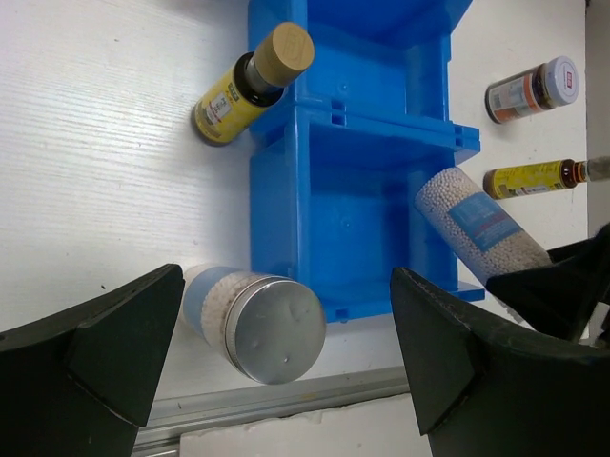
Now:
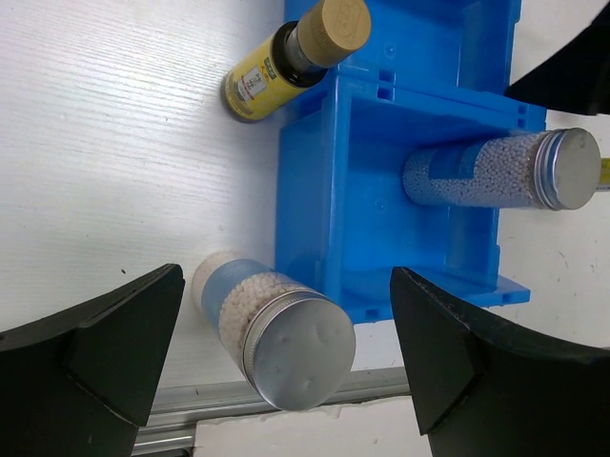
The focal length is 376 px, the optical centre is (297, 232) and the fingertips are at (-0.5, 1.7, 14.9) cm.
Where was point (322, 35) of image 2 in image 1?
[274, 59]
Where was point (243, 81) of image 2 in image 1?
[211, 106]
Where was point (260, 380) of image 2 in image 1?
[242, 357]
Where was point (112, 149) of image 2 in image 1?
[90, 173]
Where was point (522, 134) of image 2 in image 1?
[461, 151]
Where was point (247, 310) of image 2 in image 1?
[226, 299]
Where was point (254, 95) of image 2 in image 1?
[220, 118]
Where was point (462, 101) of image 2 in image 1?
[406, 124]
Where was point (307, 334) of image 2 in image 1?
[281, 311]
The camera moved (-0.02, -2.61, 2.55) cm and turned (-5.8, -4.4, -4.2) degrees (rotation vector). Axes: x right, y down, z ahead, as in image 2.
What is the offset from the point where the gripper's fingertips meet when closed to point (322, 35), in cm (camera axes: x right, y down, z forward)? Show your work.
Match in image 1: (274, 59)
Lens distortion: small
Without the rotation = (274, 59) rotated by (5.8, 4.4, 4.2) degrees = (317, 10)
Parallax in y = 10 - 35 = -25 px
Pixels from centre = 10 - 232 = -222 px
Depth = (focal length * move down - pixels from centre * move ahead) / parallax = (376 * (-2.61) - (-222) * 2.55) / (-25) = (-981.36 - (-566.1)) / (-25) = -415.26 / (-25) = 16.6 cm
Right of the camera = (x - centre x) * depth / focal length = (322 - 297) * 16.6 / 376 = 1.1 cm
Down from the camera = (y - centre y) * depth / focal length = (35 - 232) * 16.6 / 376 = -8.7 cm
From the fingertips = (right, down, depth) - fingertips = (1.1, -8.7, 16.6) - (-0.5, 1.7, 14.9) = (1.6, -10.4, 1.7) cm
Between the fingers? no
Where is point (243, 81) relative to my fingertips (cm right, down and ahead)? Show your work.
Match in image 1: (211, 106)
Lens distortion: small
Without the rotation = (211, 106) rotated by (5.8, 4.4, 4.2) degrees = (249, 59)
Parallax in y = 59 - 81 = -22 px
Pixels from centre = 59 - 232 = -173 px
Depth = (focal length * move down - pixels from centre * move ahead) / parallax = (376 * (-2.61) - (-173) * 2.55) / (-22) = (-981.36 - (-441.15)) / (-22) = -540.21 / (-22) = 24.6 cm
Right of the camera = (x - centre x) * depth / focal length = (243 - 297) * 24.6 / 376 = -3.5 cm
Down from the camera = (y - centre y) * depth / focal length = (81 - 232) * 24.6 / 376 = -9.9 cm
From the fingertips = (right, down, depth) - fingertips = (-3.5, -9.9, 24.6) - (-0.5, 1.7, 14.9) = (-3.0, -11.6, 9.7) cm
Between the fingers? no
